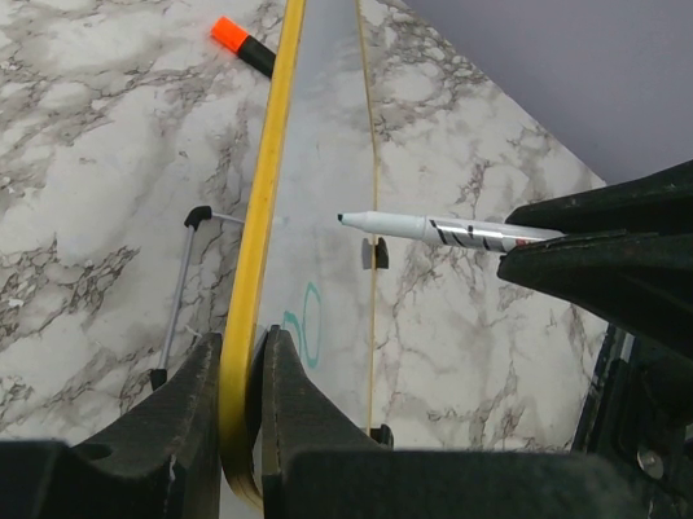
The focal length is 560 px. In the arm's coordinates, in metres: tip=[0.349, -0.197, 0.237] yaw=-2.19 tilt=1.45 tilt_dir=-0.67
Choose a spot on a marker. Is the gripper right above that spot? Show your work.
Marker: at (478, 234)
Spot straight below the gripper: (244, 344)
Offset right in the picture ≈ 0.081 m
Offset up in the picture ≈ 0.050 m
Picture right, in the arm's axes = (cos(yaw), sin(yaw)) = (cos(-2.19), sin(-2.19)) = (-0.580, -0.814)
Picture up, in the arm's axes = (-sin(yaw), cos(yaw)) = (0.814, -0.580)
Move = offset right × picture right + offset up × picture up = 0.081 × (-0.580, -0.814) + 0.050 × (0.814, -0.580) = (-0.006, -0.095) m
Goal = tip + move = (0.349, -0.197) + (-0.006, -0.095) = (0.343, -0.292) m
Distance to move = √((-0.006)² + (-0.095)²) = 0.095 m
Lined up (within 0.02 m)? 0.095 ≥ 0.02, so no
